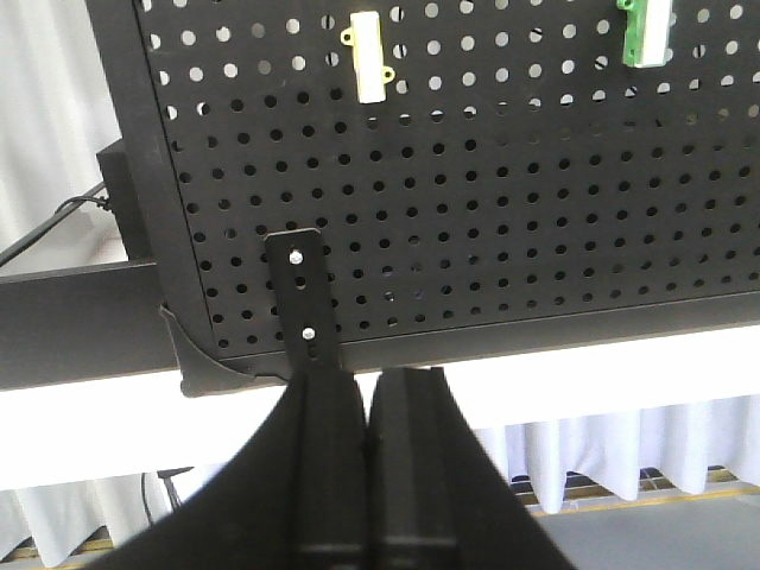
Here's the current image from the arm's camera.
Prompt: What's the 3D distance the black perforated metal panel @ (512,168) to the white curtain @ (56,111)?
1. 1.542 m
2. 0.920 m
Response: 2.

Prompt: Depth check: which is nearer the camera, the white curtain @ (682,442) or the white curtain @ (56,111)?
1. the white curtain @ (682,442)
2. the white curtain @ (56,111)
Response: 2.

